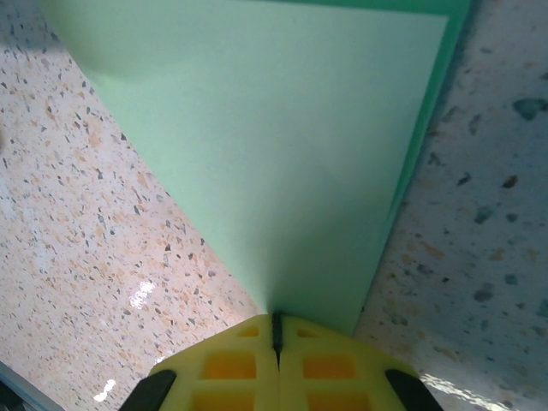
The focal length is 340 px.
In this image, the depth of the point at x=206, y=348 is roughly 71 mm.
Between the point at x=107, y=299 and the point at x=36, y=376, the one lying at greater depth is the point at x=36, y=376.
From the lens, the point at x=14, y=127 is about 119 mm away.
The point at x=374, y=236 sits 69 mm from the camera.
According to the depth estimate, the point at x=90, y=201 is 115 mm from the camera.
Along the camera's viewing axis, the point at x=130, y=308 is 131 mm out.
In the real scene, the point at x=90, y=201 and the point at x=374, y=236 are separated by 96 mm, point to point.
